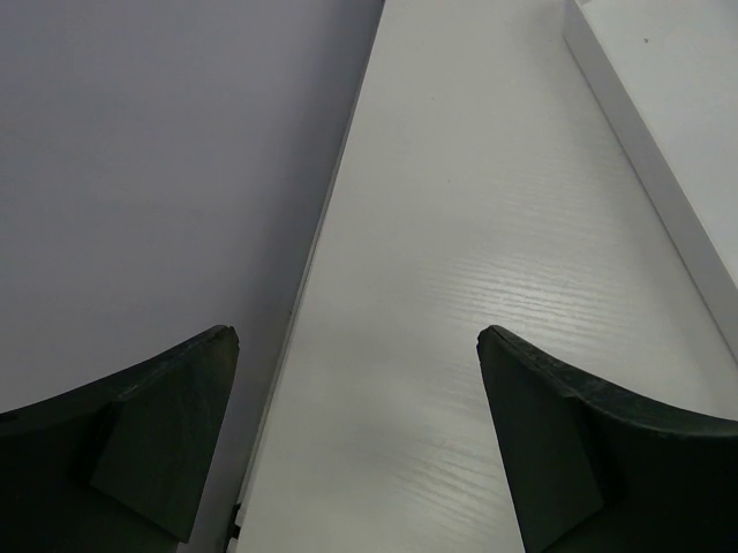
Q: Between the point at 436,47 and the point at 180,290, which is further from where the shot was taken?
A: the point at 436,47
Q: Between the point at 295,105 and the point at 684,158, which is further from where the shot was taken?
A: the point at 295,105
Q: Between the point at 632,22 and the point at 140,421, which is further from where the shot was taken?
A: the point at 632,22
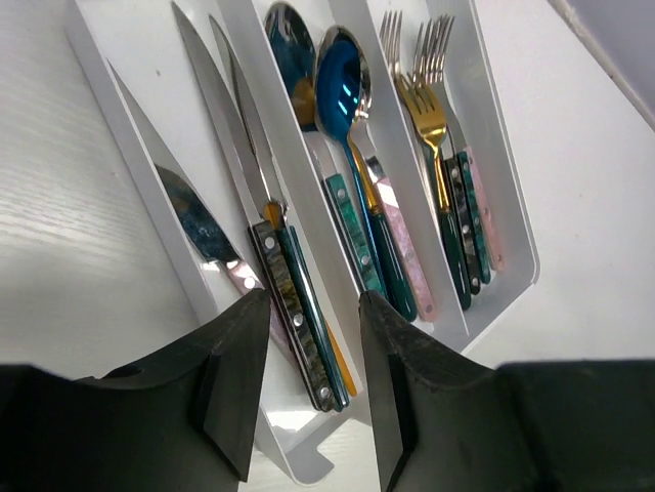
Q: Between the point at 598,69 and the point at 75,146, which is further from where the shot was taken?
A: the point at 598,69
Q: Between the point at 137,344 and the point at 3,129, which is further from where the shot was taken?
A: the point at 137,344
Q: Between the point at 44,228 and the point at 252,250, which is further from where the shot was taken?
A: the point at 252,250
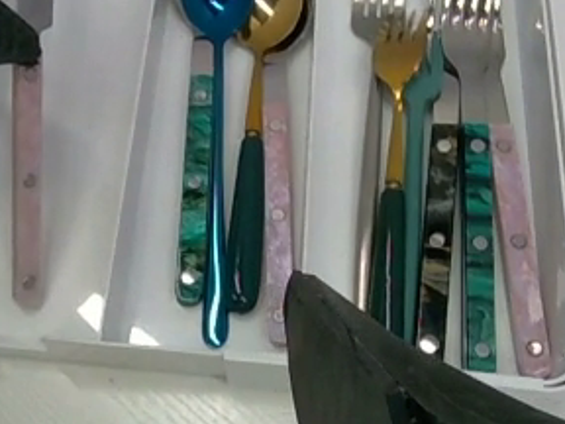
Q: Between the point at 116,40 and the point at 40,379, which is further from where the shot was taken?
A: the point at 116,40
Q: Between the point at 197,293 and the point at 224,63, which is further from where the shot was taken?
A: the point at 224,63
